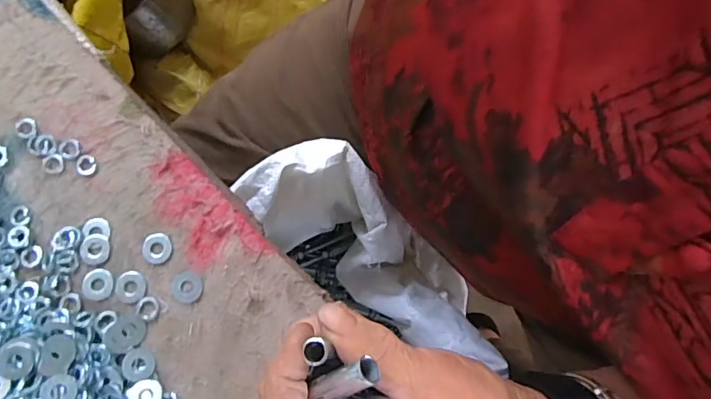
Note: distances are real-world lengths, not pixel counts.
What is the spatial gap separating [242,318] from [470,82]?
189 mm

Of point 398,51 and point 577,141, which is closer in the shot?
point 577,141

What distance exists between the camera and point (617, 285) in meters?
0.220

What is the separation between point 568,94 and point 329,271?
0.430 meters

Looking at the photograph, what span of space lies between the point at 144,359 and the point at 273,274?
3.55 inches

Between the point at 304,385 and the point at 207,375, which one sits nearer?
the point at 304,385

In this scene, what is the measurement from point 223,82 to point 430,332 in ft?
1.037

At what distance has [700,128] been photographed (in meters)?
0.168

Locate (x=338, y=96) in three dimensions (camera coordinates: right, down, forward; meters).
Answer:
(-0.015, -0.092, 0.433)

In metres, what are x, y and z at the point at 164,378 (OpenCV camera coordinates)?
(-0.113, 0.106, 0.281)

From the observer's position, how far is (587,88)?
0.619 ft

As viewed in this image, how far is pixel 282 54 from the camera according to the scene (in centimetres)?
45.3

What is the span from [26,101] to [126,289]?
0.144 meters

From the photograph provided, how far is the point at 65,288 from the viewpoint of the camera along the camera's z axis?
289 mm

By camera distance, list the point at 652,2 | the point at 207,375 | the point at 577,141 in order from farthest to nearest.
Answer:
the point at 207,375 > the point at 577,141 > the point at 652,2

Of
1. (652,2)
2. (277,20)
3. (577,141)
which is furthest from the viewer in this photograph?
(277,20)

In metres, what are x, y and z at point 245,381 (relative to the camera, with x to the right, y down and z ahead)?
(-0.065, 0.108, 0.283)

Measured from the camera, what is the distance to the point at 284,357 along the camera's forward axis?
200mm

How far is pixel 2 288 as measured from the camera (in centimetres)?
28.5

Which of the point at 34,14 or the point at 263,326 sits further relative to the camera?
the point at 34,14

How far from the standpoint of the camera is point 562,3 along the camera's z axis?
17.8 cm

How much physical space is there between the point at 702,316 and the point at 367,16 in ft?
1.053

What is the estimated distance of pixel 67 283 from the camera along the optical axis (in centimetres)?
29.0
